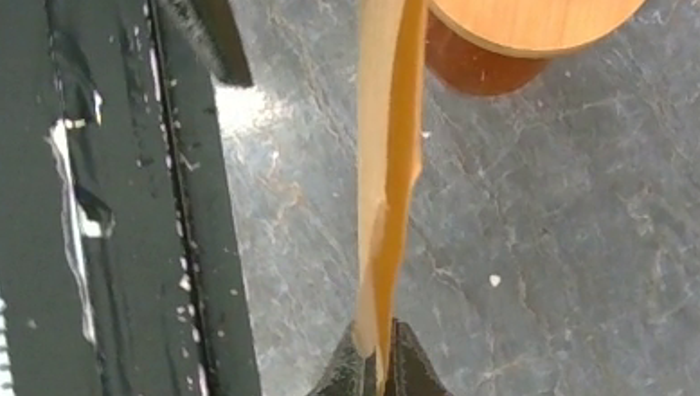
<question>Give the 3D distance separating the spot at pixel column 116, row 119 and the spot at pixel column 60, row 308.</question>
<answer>That's roughly 11.9 cm.</answer>
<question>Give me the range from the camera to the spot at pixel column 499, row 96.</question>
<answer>It's roughly 48.2 cm from the lens.</answer>
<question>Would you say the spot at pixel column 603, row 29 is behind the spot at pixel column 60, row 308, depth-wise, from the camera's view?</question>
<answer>no</answer>
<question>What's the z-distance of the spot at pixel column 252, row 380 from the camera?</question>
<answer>It's roughly 46.7 cm from the lens.</answer>
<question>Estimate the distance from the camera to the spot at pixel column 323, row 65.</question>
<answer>Around 48.8 cm.</answer>
